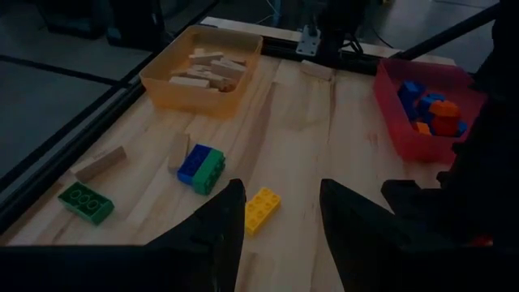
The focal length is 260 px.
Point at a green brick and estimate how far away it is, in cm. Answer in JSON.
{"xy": [79, 199], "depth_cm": 34.2}
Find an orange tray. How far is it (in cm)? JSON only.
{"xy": [181, 97], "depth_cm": 48.9}
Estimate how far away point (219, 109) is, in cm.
49.3
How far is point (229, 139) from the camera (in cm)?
46.9
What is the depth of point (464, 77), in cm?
58.9
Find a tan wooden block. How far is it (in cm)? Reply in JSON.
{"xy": [96, 163], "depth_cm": 38.8}
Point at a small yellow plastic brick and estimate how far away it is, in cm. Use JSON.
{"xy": [262, 206], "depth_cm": 36.0}
